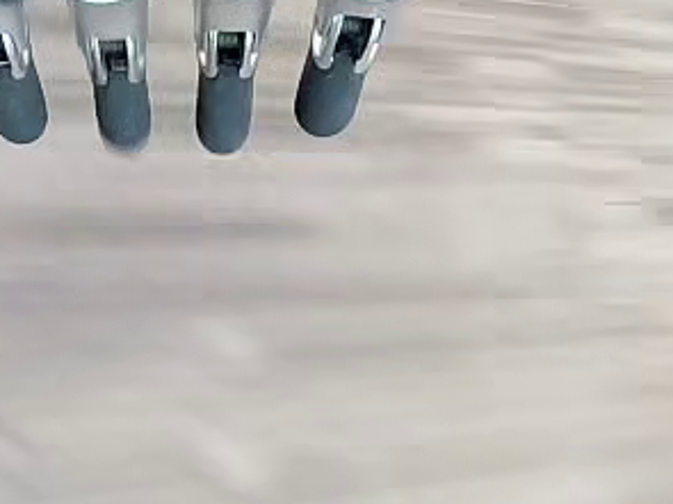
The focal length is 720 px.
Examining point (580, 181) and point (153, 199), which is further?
point (580, 181)

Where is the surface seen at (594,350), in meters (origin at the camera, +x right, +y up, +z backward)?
(0.241, -0.097, -0.769)

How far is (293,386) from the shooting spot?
2.030 feet

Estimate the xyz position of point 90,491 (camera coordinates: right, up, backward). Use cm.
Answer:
(-18.5, -18.4, -51.6)

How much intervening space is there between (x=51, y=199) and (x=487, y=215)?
0.42 meters

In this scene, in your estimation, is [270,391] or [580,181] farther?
[580,181]

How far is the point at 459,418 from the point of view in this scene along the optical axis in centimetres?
68.1

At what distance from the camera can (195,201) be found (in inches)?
24.67

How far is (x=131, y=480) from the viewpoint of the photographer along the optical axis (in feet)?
1.75

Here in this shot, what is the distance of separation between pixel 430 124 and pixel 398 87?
0.05 m

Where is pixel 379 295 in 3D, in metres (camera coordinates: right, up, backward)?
(0.038, -0.040, -0.683)

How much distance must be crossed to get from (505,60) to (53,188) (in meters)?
0.49

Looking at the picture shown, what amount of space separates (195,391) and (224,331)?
5.8cm

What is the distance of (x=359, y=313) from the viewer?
668mm

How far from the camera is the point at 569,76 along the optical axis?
857mm

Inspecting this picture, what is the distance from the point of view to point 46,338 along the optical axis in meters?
0.53

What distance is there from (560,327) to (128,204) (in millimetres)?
433

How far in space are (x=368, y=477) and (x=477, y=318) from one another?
0.626 ft

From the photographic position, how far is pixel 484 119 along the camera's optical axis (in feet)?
2.61

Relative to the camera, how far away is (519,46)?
838 millimetres
